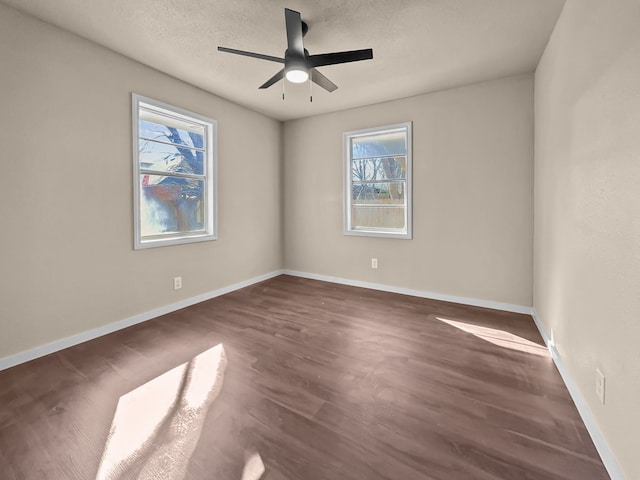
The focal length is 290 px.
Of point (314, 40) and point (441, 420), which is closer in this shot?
point (441, 420)

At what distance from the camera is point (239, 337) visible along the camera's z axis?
2.63 m

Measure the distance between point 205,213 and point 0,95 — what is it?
78.4 inches

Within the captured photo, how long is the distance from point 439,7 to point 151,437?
3236 millimetres

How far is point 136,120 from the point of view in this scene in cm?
284

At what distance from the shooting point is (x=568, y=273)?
1867mm

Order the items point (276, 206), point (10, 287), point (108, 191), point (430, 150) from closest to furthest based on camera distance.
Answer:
point (10, 287), point (108, 191), point (430, 150), point (276, 206)

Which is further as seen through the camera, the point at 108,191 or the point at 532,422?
the point at 108,191

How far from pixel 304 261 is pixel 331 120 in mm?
2254

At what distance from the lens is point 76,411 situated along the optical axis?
1.66m

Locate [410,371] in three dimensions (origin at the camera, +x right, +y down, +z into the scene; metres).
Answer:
(0.64, 0.94, 2.06)

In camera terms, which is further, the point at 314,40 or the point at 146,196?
the point at 146,196

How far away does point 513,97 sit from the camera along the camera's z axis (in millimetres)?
3131

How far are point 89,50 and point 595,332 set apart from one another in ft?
13.5

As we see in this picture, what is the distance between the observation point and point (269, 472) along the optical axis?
1.26m

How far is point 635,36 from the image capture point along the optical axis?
111 centimetres

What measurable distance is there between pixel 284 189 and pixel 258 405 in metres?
3.74

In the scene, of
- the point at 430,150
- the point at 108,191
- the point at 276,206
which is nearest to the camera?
the point at 108,191

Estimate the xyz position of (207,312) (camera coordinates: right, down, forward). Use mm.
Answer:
(-1267, 816, 3264)

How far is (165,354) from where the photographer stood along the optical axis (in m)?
2.32

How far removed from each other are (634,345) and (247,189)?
4.05 meters

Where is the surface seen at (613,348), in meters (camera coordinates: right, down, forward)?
(1.27, 0.47, 1.26)

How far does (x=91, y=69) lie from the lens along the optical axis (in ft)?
8.28
